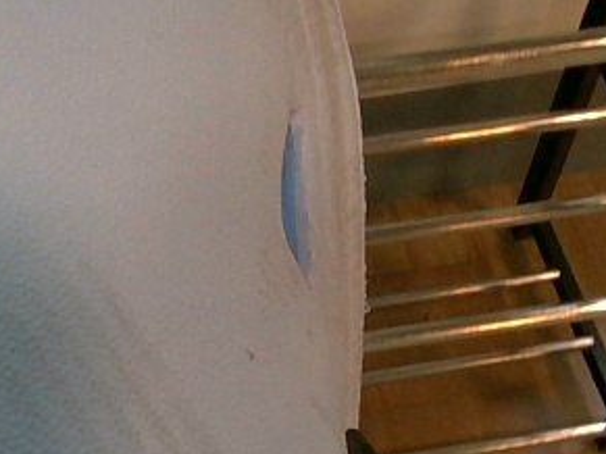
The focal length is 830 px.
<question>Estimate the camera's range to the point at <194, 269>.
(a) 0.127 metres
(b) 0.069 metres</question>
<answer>b</answer>
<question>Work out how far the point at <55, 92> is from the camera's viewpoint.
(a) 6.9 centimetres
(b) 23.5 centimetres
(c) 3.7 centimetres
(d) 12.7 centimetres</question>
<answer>a</answer>
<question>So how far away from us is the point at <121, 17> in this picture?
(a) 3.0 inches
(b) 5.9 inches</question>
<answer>a</answer>
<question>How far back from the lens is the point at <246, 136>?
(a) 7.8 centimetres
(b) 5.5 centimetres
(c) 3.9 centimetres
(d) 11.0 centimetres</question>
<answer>a</answer>
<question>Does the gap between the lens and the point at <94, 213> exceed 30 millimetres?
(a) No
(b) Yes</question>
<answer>b</answer>
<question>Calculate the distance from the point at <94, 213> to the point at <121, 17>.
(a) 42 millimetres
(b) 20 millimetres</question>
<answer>b</answer>
